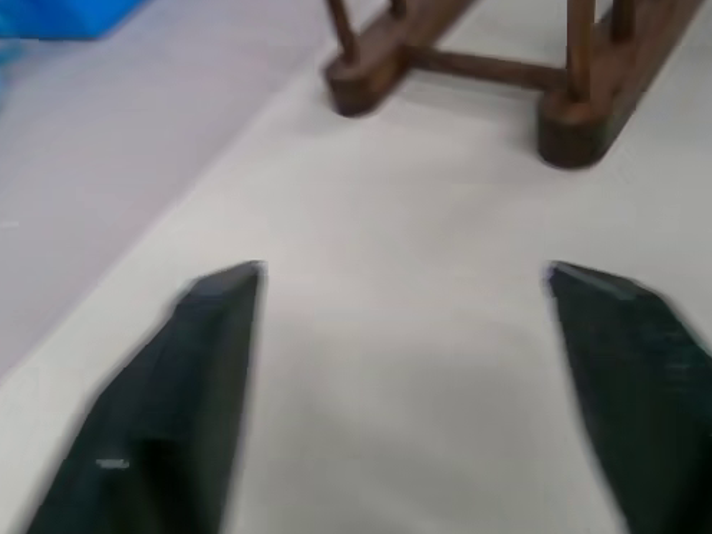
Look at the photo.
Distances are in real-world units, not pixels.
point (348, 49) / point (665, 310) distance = 18 centimeters
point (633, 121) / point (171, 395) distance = 18 centimeters
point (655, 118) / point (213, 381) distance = 17 centimeters
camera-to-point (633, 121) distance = 18 centimeters
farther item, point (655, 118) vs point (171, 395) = point (655, 118)
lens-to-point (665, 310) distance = 8 centimeters
